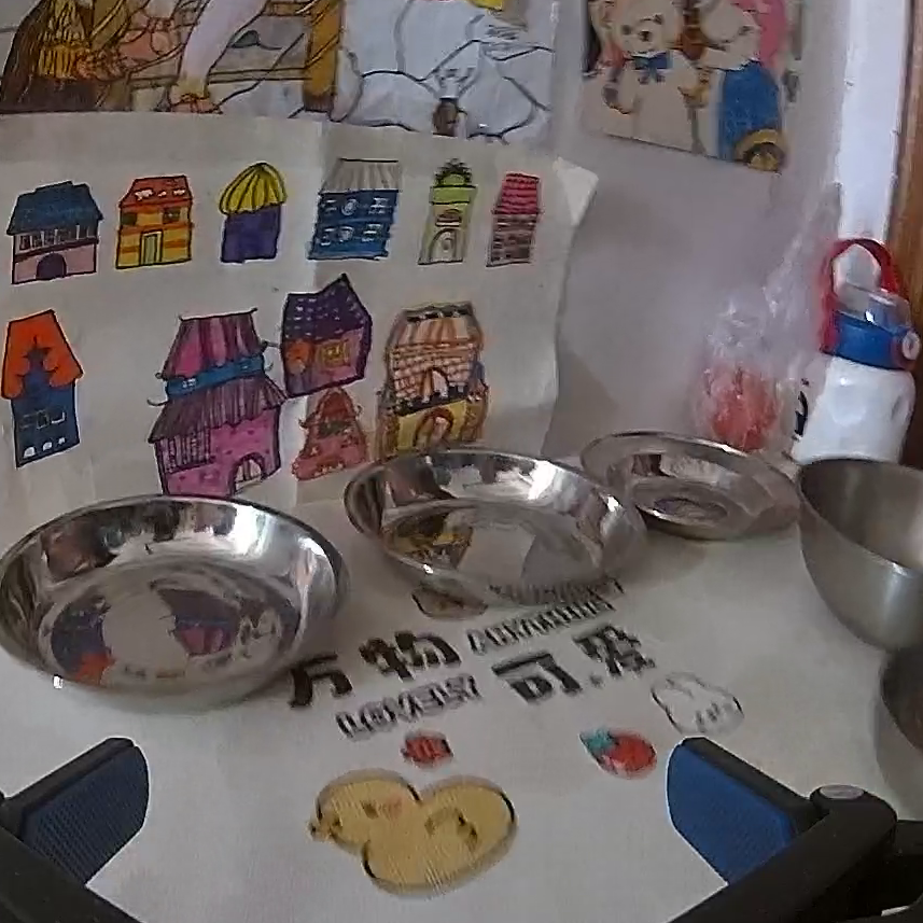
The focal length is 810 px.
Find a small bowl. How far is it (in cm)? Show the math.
Pixel: (479, 526)
Endpoints: (345, 505), (640, 550)
Size in pixels = √((640 − 345)² + (550 − 505)²) = 298 px
Physical size ≈ 16.7 cm
Depth = focal length × physical size / size in pixels = 810 × 16.7 / 298 = 45.4 cm
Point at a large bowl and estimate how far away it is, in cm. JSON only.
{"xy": [156, 599], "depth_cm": 36.5}
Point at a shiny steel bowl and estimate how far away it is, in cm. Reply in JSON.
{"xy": [915, 521], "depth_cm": 43.5}
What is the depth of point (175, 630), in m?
0.346
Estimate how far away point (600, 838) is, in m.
0.272
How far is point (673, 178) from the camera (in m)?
0.534
